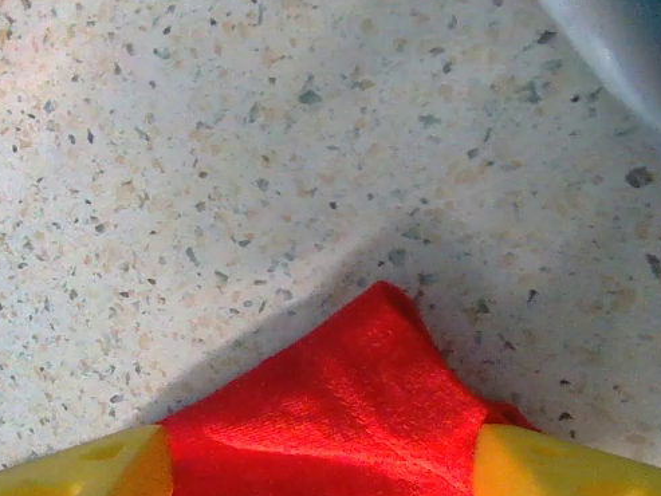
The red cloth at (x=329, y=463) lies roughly 1.8 centimeters from the fingertips.
